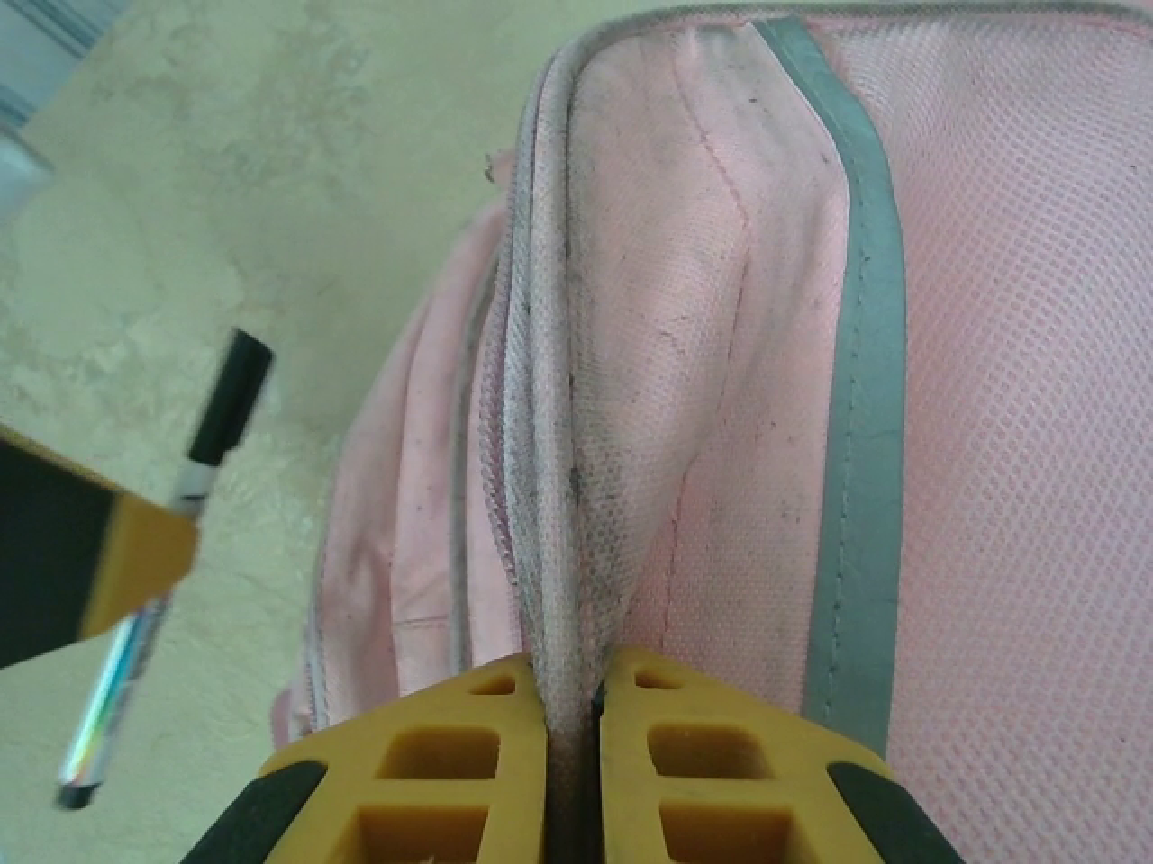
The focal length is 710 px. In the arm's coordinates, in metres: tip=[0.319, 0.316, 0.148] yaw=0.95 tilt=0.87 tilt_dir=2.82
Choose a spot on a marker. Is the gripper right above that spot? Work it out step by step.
Marker: at (215, 429)
Going straight down, the gripper lands at: (725, 686)
Error right in the image: about -0.130 m
Error up in the image: about 0.069 m
Image right, in the arm's axes = (cos(yaw), sin(yaw)) = (cos(0.95), sin(0.95)) = (0.582, 0.813)
Image up, in the arm's axes = (-sin(yaw), cos(yaw)) = (-0.813, 0.582)
Move = error right * image right + error up * image up = -0.130 * (0.582, 0.813) + 0.069 * (-0.813, 0.582) = (-0.132, -0.066) m
Goal = tip + move = (0.319, 0.316) + (-0.132, -0.066) = (0.187, 0.250) m
Distance to move = sqrt((-0.132)^2 + (-0.066)^2) = 0.148 m
Lined up (within 0.02 m)? 0.148 >= 0.02, so no
